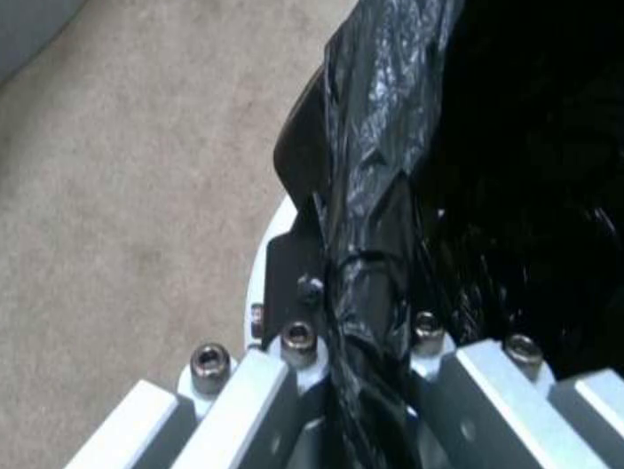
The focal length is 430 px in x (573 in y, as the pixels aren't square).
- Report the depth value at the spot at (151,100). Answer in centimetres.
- about 64.0 centimetres
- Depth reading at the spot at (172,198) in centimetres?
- about 56.2 centimetres
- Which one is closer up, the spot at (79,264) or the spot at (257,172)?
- the spot at (79,264)
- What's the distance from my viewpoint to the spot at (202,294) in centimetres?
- about 50.4 centimetres
